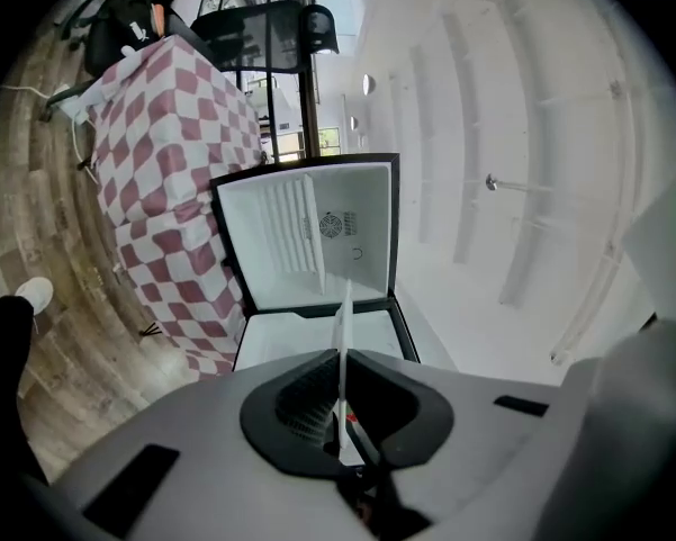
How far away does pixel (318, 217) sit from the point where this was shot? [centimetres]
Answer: I'd say 58.9 cm.
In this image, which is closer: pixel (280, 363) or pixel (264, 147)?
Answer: The closer one is pixel (280, 363).
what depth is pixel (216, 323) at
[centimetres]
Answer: Its depth is about 39.6 cm.
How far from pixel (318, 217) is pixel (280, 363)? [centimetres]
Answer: It's about 56.1 cm.
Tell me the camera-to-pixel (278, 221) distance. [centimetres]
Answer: It's about 58.8 cm away.
